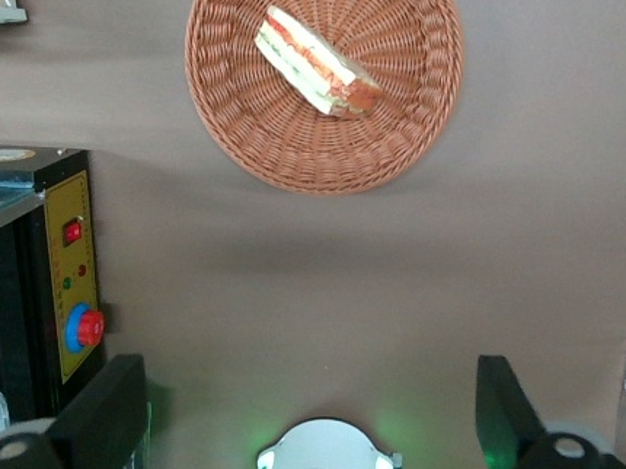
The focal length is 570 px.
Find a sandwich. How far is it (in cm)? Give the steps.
Location: (319, 64)
Endpoints: (259, 27), (366, 110)
Size in the image = sqrt((366 - 259)**2 + (110 - 27)**2) = 135 px
Physical size ~ 14.2 cm
Depth = focal length * physical size / size in the image = 570 * 14.2 / 135 = 60.0 cm
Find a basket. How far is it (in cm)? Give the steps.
Location: (325, 176)
Endpoints: (185, 52), (462, 52)
Size in the image = 462 - 185 = 277 px
Physical size ~ 29.1 cm
Depth = focal length * physical size / size in the image = 570 * 29.1 / 277 = 59.9 cm
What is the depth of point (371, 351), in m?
0.744
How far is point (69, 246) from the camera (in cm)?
63.3
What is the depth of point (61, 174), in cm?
61.5
